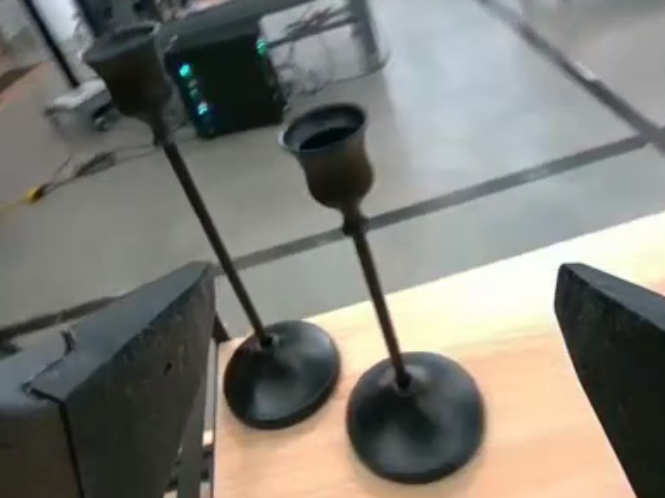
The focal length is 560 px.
<question>From the hand camera, give the black candlestick seen at [416, 400]'s vertical offset from the gripper centerline. Use a full sentence.</question>
<answer>According to the wrist camera, the black candlestick seen at [416, 400] sits relative to the claw's center line at 12.6 centimeters down.</answer>
<question>In order to align with the black candlestick seen at [416, 400], should the arm translate left or right? Use a full sentence.</question>
<answer>To center on the black candlestick seen at [416, 400], the arm must translate right.</answer>
<question>25 centimeters forward along the gripper axis — would that still leave it short of the black candlestick seen at [416, 400]?</question>
<answer>no</answer>
